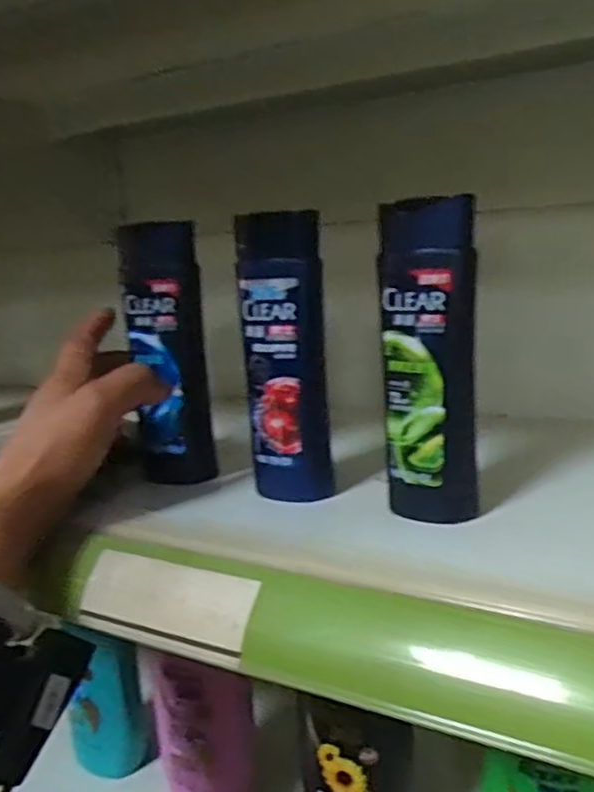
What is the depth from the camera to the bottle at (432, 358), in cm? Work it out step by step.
Edge pixels: (426, 196), (428, 522)
Real span parallel to the image plane: about 17.7 cm
Span in pixels = sqrt((428 - 426)^2 + (522 - 196)^2) = 326 px
Focal length: about 670 px
Distance = focal length * real span / span in pixels = 670 * 17.7 / 326 = 36.4 cm
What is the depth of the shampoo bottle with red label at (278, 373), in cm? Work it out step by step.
Edge pixels: (276, 212), (292, 502)
Real span parallel to the image plane: about 17.9 cm
Span in pixels = sqrt((292 - 276)^2 + (502 - 212)^2) = 290 px
Distance = focal length * real span / span in pixels = 670 * 17.9 / 290 = 41.4 cm
